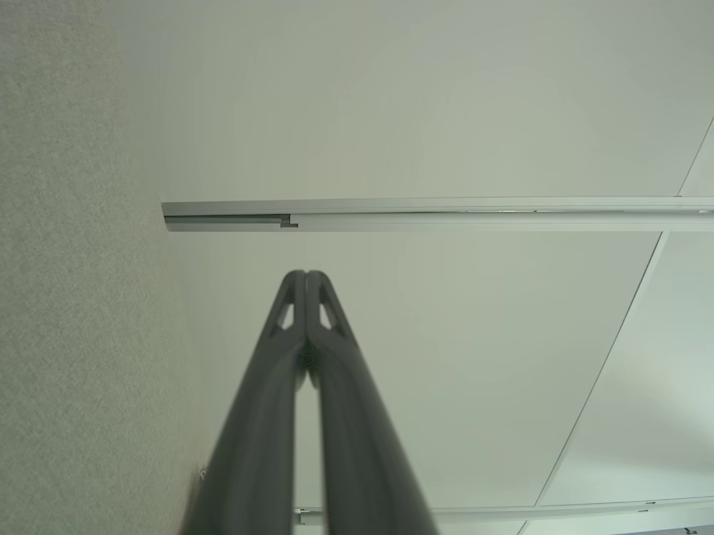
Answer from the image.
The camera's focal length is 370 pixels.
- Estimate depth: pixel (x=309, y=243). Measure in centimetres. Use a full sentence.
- The camera sees pixel (x=309, y=243) at a depth of 75.0 centimetres.
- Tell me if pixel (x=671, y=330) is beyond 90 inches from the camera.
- No.
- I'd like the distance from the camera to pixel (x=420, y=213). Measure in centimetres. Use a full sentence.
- Pixel (x=420, y=213) sits 74.6 centimetres from the camera.
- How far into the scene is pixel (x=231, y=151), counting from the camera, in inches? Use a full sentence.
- In camera coordinates, pixel (x=231, y=151) has a depth of 25.2 inches.
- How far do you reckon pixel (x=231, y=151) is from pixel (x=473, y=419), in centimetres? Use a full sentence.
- The segment joining pixel (x=231, y=151) and pixel (x=473, y=419) has a length of 93.6 centimetres.
